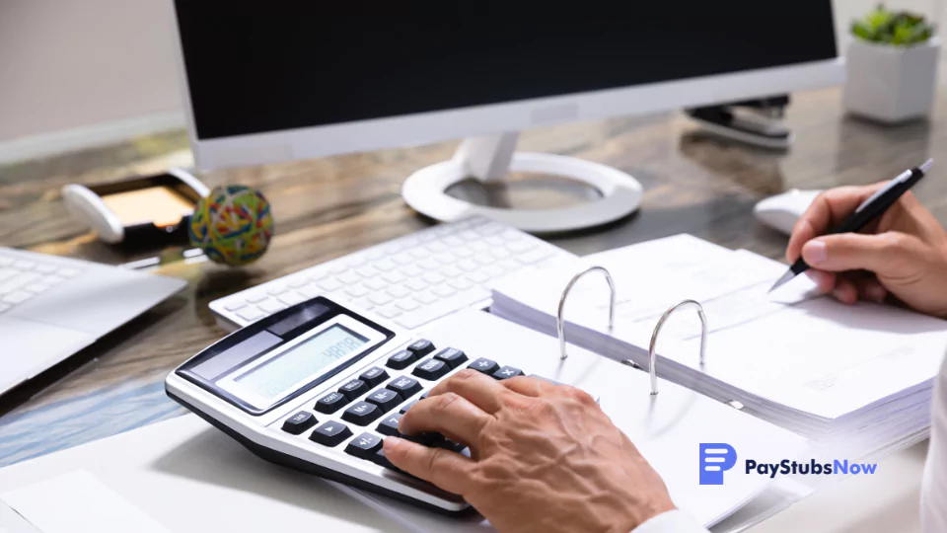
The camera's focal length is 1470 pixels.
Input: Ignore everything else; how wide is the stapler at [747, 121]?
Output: 41 mm
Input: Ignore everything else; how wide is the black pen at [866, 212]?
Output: 13 mm
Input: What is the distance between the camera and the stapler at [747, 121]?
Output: 1410 mm
